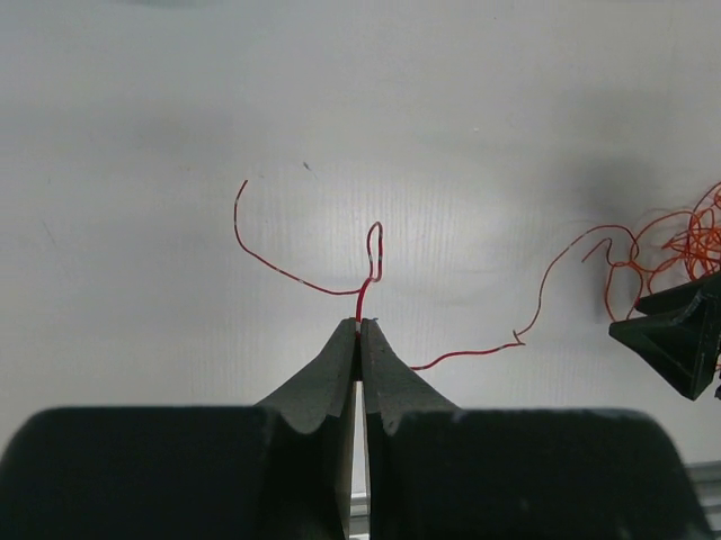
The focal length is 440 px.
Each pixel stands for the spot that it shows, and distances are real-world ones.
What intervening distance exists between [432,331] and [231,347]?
0.16 metres

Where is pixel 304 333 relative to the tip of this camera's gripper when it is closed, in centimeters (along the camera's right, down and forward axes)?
(-3.2, 2.6, 20.4)

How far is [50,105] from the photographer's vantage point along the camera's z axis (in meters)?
0.30

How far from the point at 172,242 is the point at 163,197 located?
33 mm

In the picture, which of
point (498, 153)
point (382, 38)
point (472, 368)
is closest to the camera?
point (382, 38)

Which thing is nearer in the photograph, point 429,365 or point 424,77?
point 424,77

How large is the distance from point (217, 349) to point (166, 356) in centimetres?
3.9

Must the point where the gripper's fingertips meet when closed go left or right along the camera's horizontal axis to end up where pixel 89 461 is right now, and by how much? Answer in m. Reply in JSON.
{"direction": "left", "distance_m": 0.016}

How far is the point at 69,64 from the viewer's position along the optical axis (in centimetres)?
29.8

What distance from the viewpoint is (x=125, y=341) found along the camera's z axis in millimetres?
338

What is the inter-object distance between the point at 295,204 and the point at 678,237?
0.34m

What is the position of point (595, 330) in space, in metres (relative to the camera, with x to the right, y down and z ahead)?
(0.220, 0.044, 0.384)

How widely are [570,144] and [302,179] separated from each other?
221 millimetres

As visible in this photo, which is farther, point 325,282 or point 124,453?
point 325,282

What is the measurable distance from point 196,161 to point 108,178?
0.06m

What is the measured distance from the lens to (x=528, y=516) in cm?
2.8

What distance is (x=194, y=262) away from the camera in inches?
13.03

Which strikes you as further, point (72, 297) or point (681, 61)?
point (681, 61)

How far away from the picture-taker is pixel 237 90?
31.3 cm

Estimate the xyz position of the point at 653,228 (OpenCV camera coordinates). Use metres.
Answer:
(0.268, -0.045, 0.374)

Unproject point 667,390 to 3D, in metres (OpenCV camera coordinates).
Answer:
(0.305, 0.105, 0.407)

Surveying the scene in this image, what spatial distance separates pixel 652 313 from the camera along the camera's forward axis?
0.36 m

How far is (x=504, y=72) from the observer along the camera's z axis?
0.34 meters

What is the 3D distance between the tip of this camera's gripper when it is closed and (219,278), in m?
0.21

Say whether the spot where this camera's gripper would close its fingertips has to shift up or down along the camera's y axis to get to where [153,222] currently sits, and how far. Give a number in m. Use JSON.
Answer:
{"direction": "up", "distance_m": 0.059}

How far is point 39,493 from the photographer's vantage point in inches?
1.19

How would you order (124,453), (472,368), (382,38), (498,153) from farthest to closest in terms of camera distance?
1. (472,368)
2. (498,153)
3. (382,38)
4. (124,453)
